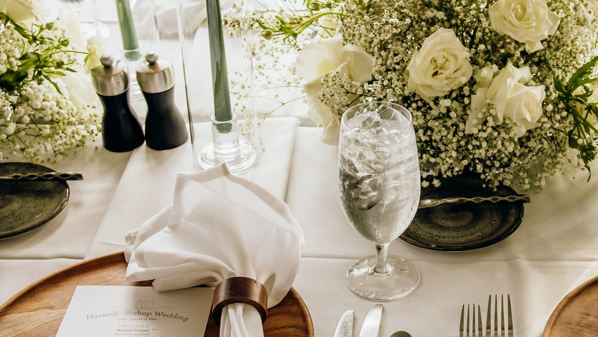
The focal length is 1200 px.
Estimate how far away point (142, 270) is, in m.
1.125
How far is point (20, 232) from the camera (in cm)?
124.2
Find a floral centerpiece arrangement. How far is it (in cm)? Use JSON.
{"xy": [456, 40], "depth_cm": 119.0}
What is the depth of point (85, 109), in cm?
140.6
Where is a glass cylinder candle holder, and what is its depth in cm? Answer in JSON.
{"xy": [213, 10], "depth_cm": 128.9}
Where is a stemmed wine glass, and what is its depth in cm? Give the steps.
Location: (379, 193)
Endpoints: (375, 100), (385, 299)
Apparent size = √((385 - 375)² + (299 - 100)²) = 199 px
Actual size ≈ 17.9 cm
Distance = focal length × actual size / apparent size = 1200 × 17.9 / 199 = 107.9 cm
